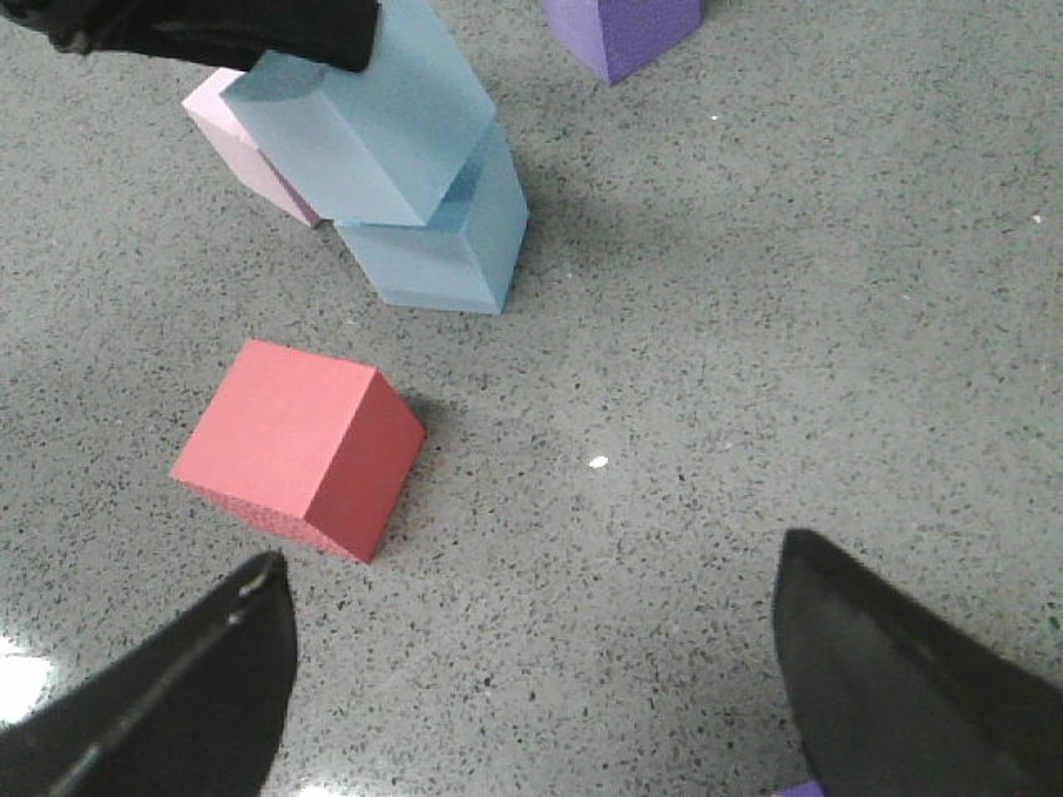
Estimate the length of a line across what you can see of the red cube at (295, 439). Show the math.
Actual span: about 8.1 cm
Edge pixels: (212, 403), (401, 485)
Apparent span = sqrt((401 - 212)^2 + (485 - 403)^2) = 206 px
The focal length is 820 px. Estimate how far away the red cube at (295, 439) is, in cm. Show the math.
Depth = focal length * actual span / apparent span = 820 * 8.1 / 206 = 32.2 cm
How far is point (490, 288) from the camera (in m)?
0.365
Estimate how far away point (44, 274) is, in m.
0.456
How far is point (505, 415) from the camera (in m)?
0.355
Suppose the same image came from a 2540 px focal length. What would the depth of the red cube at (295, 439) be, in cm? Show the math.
Depth = focal length * actual span / apparent span = 2540 * 8.1 / 206 = 99.9 cm
